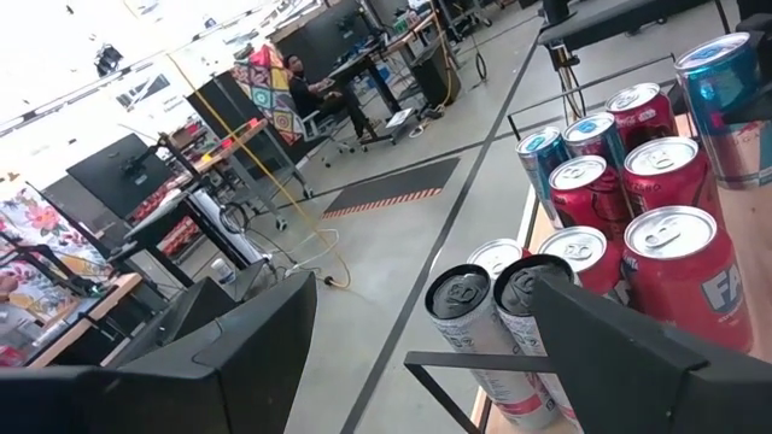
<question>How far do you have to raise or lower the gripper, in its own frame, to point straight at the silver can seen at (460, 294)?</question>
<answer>down by 3.8 inches</answer>
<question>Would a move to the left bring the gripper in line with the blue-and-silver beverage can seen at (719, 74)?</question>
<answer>no</answer>
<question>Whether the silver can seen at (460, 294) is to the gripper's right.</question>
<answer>yes</answer>
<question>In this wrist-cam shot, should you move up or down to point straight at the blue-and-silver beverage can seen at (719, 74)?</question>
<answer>up</answer>
